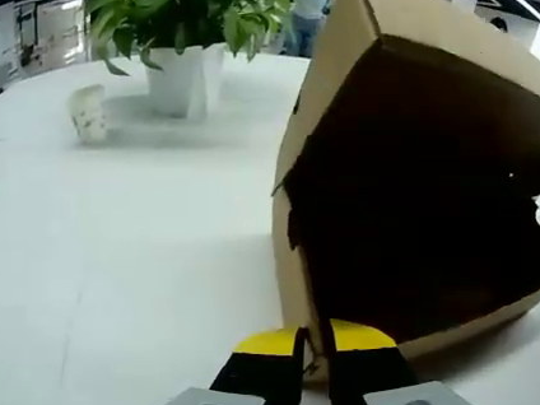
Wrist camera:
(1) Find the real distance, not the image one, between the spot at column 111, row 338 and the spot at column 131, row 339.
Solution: roughly 20 millimetres
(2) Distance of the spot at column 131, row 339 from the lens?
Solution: Its depth is about 173 millimetres.
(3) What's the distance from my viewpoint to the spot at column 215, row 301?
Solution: I'd say 207 millimetres.
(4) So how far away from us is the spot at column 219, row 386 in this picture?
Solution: Close to 63 millimetres.
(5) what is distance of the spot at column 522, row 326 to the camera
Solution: Around 173 millimetres.
